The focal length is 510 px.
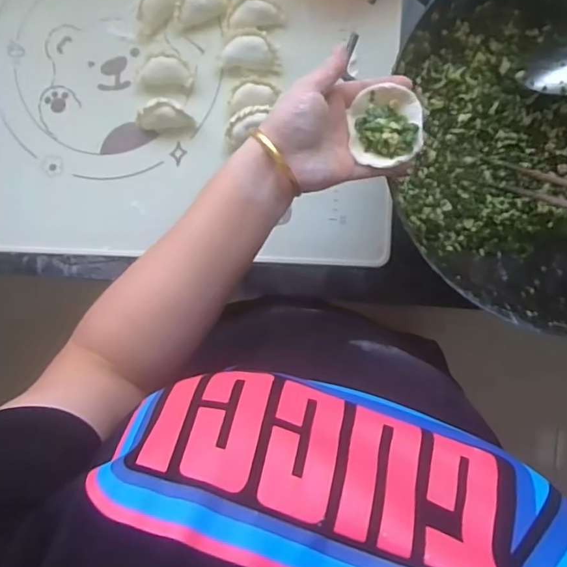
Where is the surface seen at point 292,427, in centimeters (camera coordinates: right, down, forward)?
(0.4, 7.0, 24.7)

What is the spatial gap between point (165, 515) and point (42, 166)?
0.49m

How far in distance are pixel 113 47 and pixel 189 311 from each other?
0.37 m

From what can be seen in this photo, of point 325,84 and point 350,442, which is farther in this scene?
point 325,84

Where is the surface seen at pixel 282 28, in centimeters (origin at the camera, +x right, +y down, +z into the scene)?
(-0.1, -26.9, 55.2)

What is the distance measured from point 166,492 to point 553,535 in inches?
7.02

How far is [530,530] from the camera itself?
0.757 ft

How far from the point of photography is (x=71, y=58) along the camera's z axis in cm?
58.1

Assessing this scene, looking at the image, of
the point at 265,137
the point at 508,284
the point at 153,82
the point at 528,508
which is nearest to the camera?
the point at 528,508

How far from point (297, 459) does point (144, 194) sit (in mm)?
418

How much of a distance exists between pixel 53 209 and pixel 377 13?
0.41 meters

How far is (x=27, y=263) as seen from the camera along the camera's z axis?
1.912ft

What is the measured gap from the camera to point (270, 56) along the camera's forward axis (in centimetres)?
54.3

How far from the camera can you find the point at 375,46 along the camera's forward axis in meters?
0.55

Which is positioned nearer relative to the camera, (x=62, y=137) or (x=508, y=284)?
(x=508, y=284)

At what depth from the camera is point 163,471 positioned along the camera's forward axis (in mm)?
220

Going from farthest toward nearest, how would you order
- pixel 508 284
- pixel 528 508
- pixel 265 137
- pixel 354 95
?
pixel 508 284
pixel 354 95
pixel 265 137
pixel 528 508

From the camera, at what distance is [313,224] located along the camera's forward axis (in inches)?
21.65

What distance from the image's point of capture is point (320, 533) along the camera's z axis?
0.21 m

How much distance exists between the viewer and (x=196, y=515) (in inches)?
8.12

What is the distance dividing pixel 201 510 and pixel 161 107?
0.44 metres

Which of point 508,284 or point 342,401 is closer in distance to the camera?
point 342,401

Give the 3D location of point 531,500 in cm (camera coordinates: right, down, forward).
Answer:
(12.0, 10.5, 24.4)
